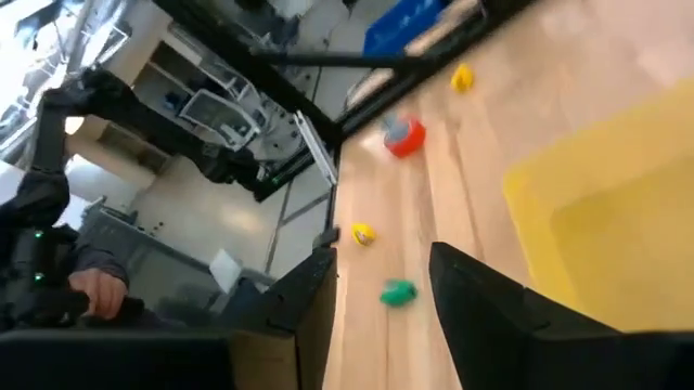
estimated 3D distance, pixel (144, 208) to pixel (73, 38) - 1954mm.
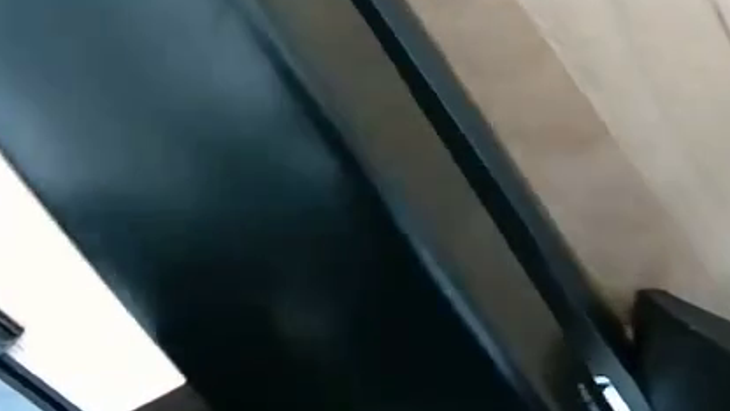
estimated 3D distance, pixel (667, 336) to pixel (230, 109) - 75mm.
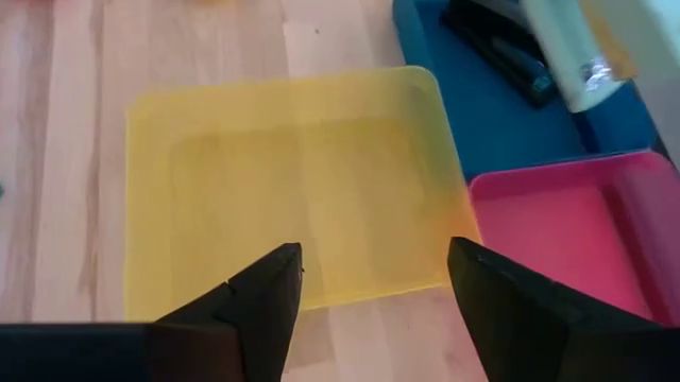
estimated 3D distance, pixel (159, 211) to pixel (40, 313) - 118mm.
